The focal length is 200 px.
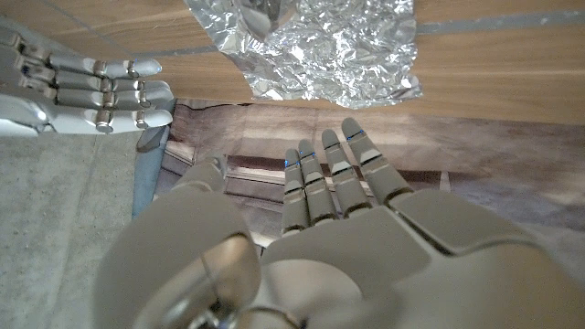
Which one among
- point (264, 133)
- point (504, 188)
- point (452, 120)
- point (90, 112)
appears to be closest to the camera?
point (90, 112)

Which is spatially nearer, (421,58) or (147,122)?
(147,122)

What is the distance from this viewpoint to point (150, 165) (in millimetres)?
788

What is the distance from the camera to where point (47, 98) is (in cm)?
18.5

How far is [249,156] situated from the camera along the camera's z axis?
66.5 centimetres

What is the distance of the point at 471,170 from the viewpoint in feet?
1.367

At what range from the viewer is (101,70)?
21.5 centimetres

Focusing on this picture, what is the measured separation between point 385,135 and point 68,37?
0.839m

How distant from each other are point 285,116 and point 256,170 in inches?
7.12

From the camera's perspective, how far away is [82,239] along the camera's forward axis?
2.216ft

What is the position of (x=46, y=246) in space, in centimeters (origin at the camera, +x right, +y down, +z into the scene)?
(-71.5, 20.8, 60.2)

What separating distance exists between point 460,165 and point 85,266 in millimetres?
1125

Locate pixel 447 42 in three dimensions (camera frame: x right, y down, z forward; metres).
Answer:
(0.212, -0.155, 0.270)

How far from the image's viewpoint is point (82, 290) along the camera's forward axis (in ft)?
2.281

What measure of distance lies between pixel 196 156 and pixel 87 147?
31.9cm

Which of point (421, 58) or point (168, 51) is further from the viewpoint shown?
point (168, 51)

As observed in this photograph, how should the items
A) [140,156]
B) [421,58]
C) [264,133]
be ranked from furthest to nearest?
[140,156]
[264,133]
[421,58]

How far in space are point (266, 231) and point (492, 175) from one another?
52.5cm

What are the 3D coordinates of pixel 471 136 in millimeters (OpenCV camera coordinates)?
(389, -65, 433)

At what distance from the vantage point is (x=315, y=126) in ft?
1.924

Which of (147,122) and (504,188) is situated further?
(504,188)

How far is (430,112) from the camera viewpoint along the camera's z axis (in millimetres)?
468

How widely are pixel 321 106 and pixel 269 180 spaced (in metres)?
0.251
